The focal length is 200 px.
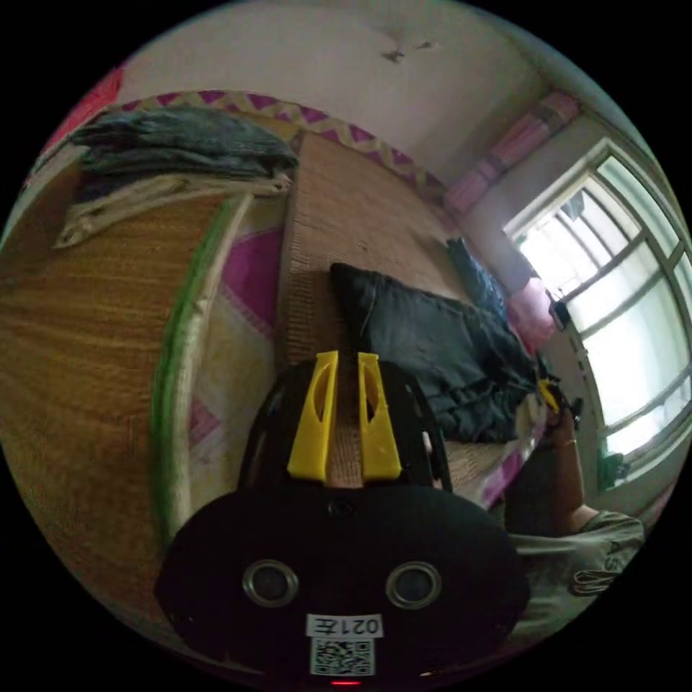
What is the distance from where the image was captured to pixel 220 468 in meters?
0.147

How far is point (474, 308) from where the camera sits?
0.594 meters

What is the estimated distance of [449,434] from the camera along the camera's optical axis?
0.875 ft

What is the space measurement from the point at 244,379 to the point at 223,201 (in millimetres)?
303

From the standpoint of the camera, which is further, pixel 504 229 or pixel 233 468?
pixel 504 229

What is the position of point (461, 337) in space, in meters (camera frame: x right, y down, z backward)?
(0.262, -0.031, -0.445)

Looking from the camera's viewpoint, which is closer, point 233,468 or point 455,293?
point 233,468

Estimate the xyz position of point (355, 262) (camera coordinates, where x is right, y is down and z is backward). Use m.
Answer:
(0.008, -0.167, -0.369)

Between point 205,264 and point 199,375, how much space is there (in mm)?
135

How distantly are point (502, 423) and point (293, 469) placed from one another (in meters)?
0.472

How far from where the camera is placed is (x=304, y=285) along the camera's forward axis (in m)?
0.275

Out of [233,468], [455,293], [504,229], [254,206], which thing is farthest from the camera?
[504,229]

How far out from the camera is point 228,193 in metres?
0.261

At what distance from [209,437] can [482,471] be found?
1.499ft

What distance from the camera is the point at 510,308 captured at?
1057 mm

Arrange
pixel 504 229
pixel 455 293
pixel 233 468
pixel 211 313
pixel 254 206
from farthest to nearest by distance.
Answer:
pixel 504 229 → pixel 455 293 → pixel 254 206 → pixel 211 313 → pixel 233 468

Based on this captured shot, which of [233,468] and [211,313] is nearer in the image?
[233,468]

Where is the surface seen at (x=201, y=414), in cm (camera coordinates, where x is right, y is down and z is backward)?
(-14.3, 6.1, -15.9)

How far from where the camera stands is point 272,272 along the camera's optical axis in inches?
10.84

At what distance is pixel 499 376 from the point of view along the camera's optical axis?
0.462 metres

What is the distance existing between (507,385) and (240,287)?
2.071 feet

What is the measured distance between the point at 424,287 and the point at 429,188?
215.3cm

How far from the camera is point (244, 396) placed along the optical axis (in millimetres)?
190
